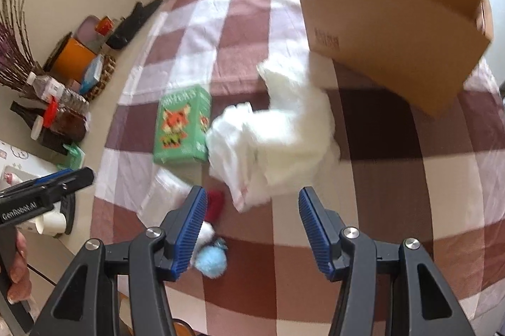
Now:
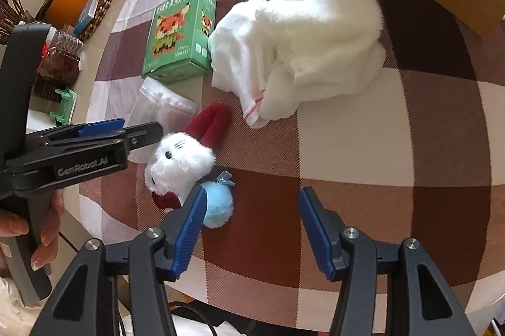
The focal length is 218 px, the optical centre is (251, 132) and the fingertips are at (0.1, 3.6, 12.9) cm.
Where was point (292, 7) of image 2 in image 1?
[269, 123]
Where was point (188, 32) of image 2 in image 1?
[190, 132]
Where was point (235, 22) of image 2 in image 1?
[227, 130]
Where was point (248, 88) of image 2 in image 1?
[236, 184]
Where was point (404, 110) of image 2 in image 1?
[353, 196]
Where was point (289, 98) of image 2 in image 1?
[266, 193]
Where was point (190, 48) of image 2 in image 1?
[193, 148]
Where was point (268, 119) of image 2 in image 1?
[251, 204]
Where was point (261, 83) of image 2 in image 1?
[245, 180]
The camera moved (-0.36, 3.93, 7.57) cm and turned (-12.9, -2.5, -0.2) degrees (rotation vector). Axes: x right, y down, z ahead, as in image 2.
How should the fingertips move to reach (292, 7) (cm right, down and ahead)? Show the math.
In image 1: (269, 123)
Lens distortion: too large to triangulate
Depth ≈ 14.3 cm
Right of the camera ≈ 3.0 cm
Down from the camera ≈ -9.4 cm
From the fingertips = (right, down, depth) − fingertips = (3.0, -9.4, 14.3) − (0.1, 3.6, 12.9) = (2.9, -13.0, 1.4) cm
Between the fingers? no
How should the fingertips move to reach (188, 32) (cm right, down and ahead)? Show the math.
In image 1: (190, 132)
Lens distortion: too large to triangulate
Depth ≈ 19.9 cm
Right of the camera ≈ -6.5 cm
Down from the camera ≈ -10.2 cm
From the fingertips = (right, down, depth) − fingertips = (-6.5, -10.2, 19.9) − (0.1, 3.6, 12.9) = (-6.6, -13.8, 7.0) cm
Between the fingers? no
